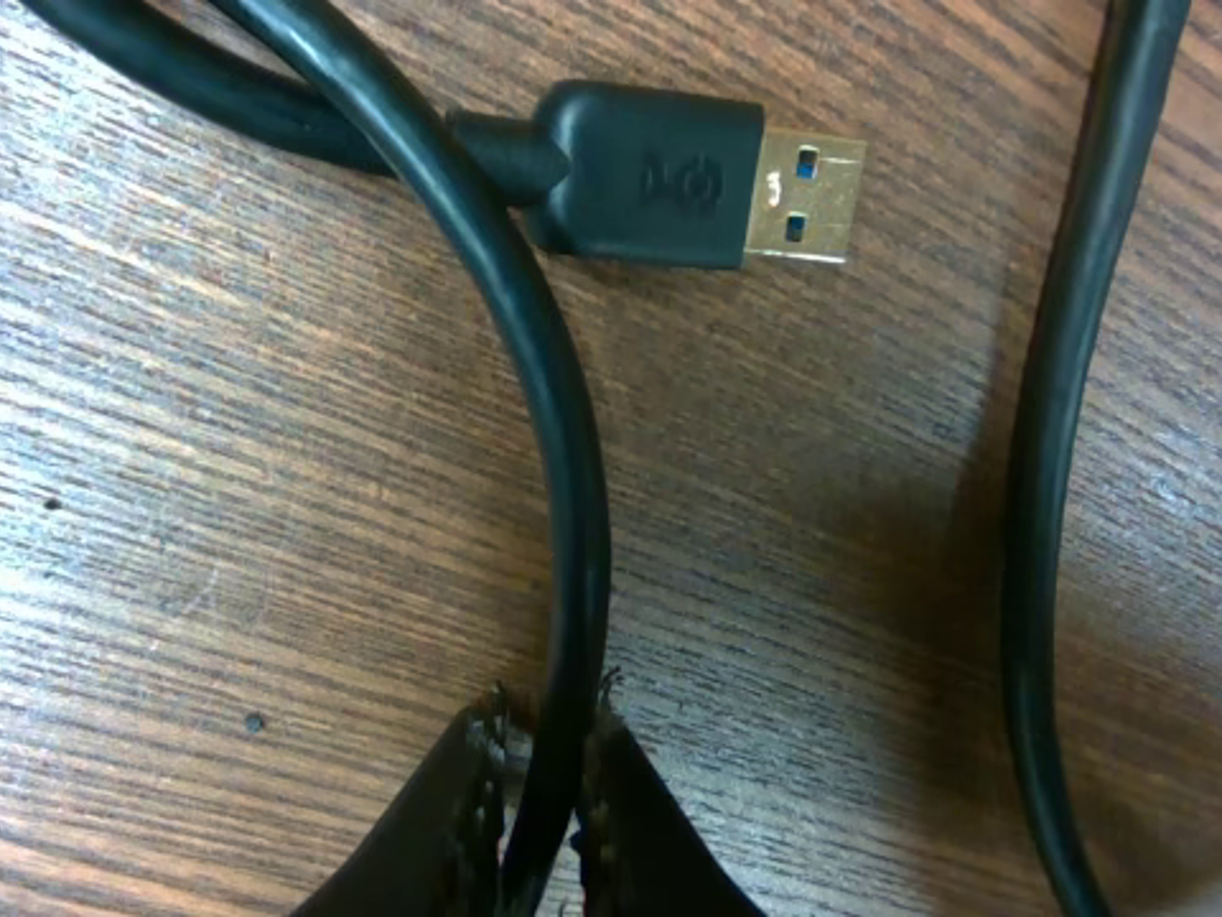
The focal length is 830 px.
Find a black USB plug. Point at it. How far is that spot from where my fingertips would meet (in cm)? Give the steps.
Where the fingertips would meet: pixel (540, 754), depth: about 9.5 cm
Black USB plug: pixel (653, 177), depth: about 7.6 cm
Forward = object depth - fingertip depth = 7.6 - 9.5 = -1.9 cm
Right of the fingertips: about 1.1 cm
Down from the fingertips: about -6.0 cm
Total distance = sqrt(forward^2 + right^2 + down^2) = sqrt((-1.9)^2 + 1.1^2 + (-6.0)^2) = 6.4 cm
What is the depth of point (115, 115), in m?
0.07
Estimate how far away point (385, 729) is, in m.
0.10
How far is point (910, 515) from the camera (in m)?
0.10
